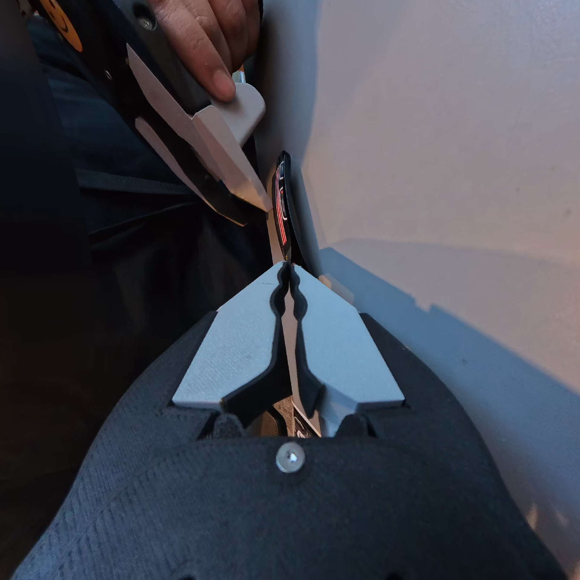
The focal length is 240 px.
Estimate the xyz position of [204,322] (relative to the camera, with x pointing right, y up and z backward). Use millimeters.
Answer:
(-32, -12, -90)

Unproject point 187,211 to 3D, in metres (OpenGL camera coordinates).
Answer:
(-0.102, 0.078, -0.242)

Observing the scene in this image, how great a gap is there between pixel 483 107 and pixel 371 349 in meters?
0.078

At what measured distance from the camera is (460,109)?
75 millimetres

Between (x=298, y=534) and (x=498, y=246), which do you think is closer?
(x=298, y=534)

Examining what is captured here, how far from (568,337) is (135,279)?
10.87 inches

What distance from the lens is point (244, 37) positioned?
161mm

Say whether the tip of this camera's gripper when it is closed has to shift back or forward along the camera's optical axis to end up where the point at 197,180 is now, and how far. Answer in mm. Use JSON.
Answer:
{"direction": "forward", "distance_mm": 33}

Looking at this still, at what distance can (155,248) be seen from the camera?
237 millimetres

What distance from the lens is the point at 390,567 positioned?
0.037 metres

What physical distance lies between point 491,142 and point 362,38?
8.0 cm

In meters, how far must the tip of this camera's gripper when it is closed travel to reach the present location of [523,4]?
0.123

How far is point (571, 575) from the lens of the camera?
6.3 centimetres

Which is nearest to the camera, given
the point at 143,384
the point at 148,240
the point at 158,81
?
the point at 143,384

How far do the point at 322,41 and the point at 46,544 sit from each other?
0.203 meters

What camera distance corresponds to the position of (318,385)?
69 millimetres

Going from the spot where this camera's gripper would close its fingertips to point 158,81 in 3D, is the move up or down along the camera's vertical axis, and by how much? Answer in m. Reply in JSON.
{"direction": "up", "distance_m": 0.091}

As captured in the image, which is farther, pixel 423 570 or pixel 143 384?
pixel 143 384

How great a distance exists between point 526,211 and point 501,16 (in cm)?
5.2

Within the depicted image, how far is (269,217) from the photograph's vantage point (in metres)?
0.215

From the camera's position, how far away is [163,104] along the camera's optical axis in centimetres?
13.3

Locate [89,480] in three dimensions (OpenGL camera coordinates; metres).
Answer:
(-0.041, -0.039, -0.049)

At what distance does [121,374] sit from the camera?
0.232 meters

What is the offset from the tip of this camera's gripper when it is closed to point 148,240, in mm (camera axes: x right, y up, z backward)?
(-136, 33, -81)

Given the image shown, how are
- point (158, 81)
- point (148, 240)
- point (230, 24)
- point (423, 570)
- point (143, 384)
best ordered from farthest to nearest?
point (148, 240), point (230, 24), point (158, 81), point (143, 384), point (423, 570)

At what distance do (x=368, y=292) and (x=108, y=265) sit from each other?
233 mm
